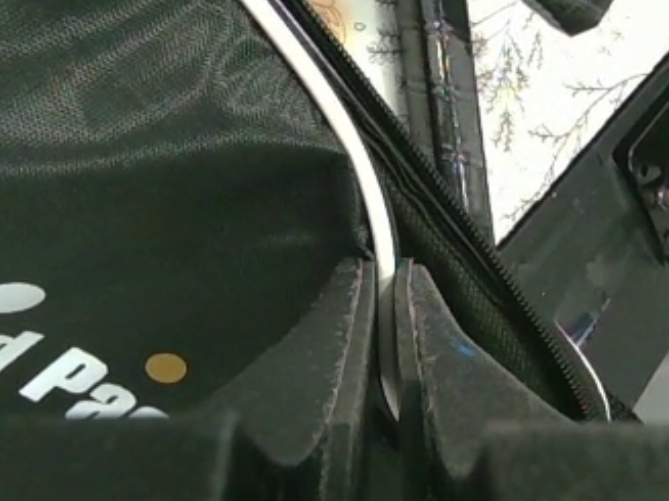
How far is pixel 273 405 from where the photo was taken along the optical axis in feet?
0.279

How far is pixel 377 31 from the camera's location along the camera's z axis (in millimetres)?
280

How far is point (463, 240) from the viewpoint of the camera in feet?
0.477

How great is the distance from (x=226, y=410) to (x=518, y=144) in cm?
26.6

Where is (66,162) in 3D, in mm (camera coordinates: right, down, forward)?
(-55, -18, 168)

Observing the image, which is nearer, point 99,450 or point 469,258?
point 99,450

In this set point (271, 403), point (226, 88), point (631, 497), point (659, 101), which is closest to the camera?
point (631, 497)

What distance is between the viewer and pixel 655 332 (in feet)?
1.300

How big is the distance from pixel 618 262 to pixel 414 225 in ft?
0.863

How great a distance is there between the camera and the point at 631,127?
0.380 m

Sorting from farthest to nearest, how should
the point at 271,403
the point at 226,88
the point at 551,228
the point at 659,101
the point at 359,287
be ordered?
the point at 659,101 > the point at 551,228 > the point at 226,88 > the point at 359,287 > the point at 271,403

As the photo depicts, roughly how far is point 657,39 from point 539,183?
12.3 cm

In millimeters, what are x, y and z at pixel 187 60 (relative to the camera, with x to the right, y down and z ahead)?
(-31, -40, 167)

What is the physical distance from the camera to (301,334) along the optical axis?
0.108 m

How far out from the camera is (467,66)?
10.89 inches

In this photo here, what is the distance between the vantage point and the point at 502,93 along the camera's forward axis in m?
0.321

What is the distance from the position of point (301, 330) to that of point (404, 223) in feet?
0.135

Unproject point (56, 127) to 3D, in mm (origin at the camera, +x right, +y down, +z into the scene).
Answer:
(-57, -26, 168)

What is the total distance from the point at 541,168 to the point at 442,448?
28.2cm

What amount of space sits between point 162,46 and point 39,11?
26 millimetres

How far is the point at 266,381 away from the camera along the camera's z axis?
9.2 centimetres

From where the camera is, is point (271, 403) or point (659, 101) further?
point (659, 101)

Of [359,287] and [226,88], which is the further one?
[226,88]
